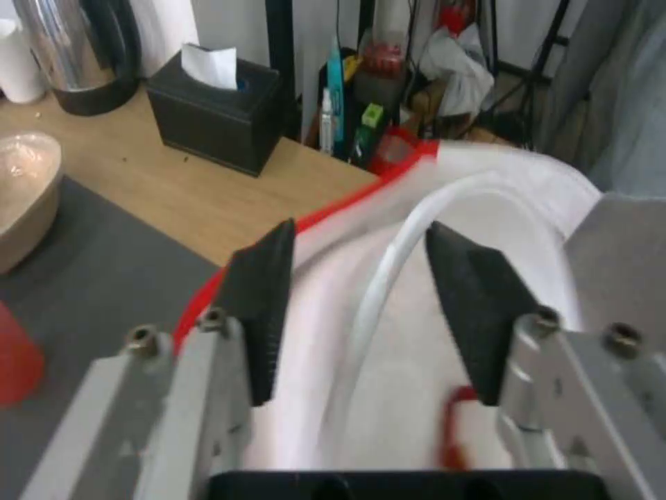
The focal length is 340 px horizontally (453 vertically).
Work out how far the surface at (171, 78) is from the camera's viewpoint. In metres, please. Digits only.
0.589
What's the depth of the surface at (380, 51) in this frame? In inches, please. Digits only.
42.0
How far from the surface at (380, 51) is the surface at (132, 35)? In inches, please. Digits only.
27.8
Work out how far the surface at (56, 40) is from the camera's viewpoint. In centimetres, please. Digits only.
59.9
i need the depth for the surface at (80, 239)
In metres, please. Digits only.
0.520
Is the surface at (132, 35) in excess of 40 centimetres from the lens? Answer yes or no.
yes
